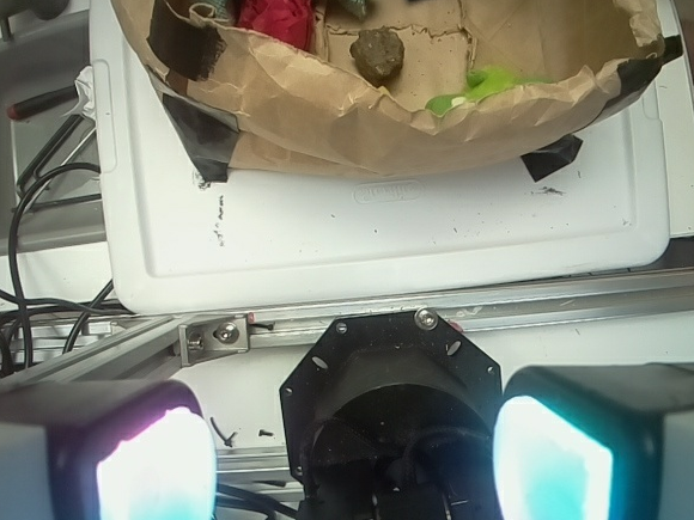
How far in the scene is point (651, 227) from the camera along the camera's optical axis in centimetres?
28.7

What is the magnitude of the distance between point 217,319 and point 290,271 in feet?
0.203

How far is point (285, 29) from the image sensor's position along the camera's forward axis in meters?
0.252

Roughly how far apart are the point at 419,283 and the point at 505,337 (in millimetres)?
74

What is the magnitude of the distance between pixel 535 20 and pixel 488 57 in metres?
0.045

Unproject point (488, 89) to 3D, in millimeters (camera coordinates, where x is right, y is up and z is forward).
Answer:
(92, 112, 255)

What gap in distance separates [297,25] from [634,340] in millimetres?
328

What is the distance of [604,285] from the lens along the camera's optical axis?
28.6 centimetres

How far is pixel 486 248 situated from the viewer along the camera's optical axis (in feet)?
0.941

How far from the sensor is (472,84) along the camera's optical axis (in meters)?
0.274

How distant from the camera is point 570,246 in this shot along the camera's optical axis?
0.286m

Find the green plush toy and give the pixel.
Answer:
(487, 84)

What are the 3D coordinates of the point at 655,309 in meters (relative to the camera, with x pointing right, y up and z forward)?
(0.232, -0.037, 0.285)

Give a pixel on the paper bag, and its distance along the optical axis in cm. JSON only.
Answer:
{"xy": [372, 134], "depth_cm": 17.7}

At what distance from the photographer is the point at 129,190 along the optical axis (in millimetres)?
289

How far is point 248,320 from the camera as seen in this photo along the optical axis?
28.4 centimetres
